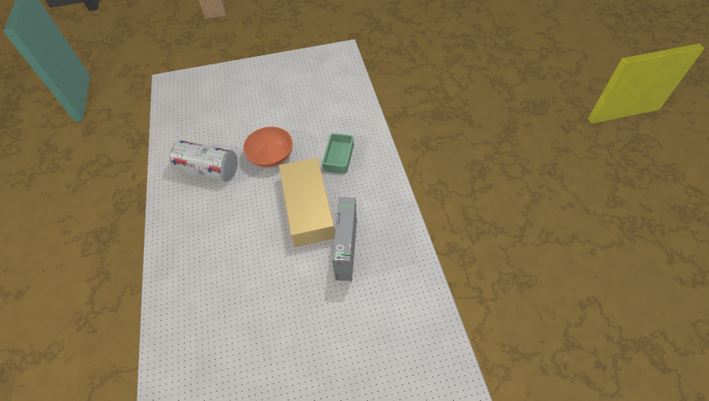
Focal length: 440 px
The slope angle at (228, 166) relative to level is 90°.
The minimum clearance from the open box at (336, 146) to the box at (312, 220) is 0.8 centimeters.
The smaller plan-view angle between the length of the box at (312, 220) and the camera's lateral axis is 77°.
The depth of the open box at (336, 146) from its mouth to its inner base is 2.1 centimeters.
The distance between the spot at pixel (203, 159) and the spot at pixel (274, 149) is 15.4 centimeters.
